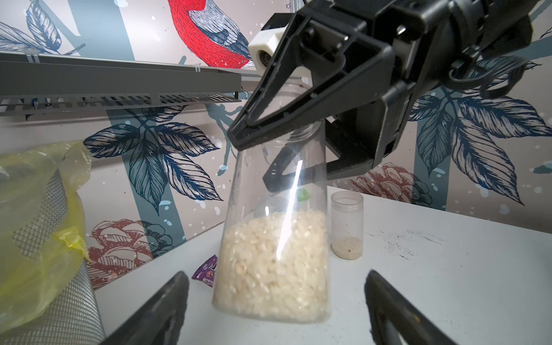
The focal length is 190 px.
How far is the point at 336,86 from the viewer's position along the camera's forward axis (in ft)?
0.28

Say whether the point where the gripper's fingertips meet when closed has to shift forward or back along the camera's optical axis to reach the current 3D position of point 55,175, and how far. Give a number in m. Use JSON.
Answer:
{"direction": "forward", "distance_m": 0.081}

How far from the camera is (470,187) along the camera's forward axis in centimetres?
53.4

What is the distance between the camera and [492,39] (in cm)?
11.2

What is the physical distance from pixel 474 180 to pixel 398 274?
0.38 m

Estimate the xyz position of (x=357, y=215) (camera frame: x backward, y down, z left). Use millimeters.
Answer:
(-385, 87, -164)

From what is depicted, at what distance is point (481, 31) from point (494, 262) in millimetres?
471

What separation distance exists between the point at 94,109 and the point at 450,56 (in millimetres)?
421

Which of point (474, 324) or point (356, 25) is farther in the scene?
point (474, 324)

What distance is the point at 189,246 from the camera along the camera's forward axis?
0.51m

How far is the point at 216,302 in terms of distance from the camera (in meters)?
0.08

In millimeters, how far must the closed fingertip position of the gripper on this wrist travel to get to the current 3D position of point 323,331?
269

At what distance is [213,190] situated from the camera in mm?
628

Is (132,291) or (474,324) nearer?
(474,324)

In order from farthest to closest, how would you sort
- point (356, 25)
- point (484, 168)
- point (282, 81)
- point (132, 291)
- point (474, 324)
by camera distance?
1. point (484, 168)
2. point (132, 291)
3. point (474, 324)
4. point (282, 81)
5. point (356, 25)

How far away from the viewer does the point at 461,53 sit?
0.11m

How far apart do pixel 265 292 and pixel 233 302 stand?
0.01 m

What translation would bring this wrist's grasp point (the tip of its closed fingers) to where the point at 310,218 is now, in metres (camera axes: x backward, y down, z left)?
(0.007, -0.029, -0.016)

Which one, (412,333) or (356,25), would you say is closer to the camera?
(412,333)

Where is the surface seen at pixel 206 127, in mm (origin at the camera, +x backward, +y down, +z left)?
(-592, -118, 208)

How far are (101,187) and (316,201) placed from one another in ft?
1.74

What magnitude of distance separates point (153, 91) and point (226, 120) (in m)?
0.30

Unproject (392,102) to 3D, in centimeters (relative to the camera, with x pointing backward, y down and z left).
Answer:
(-9.8, -3.1, -6.0)

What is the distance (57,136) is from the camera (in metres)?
0.38

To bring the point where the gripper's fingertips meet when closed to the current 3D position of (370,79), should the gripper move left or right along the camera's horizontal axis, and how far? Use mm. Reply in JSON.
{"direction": "right", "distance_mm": 42}

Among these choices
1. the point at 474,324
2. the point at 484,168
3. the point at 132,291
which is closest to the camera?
the point at 474,324

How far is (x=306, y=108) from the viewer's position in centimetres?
9.1
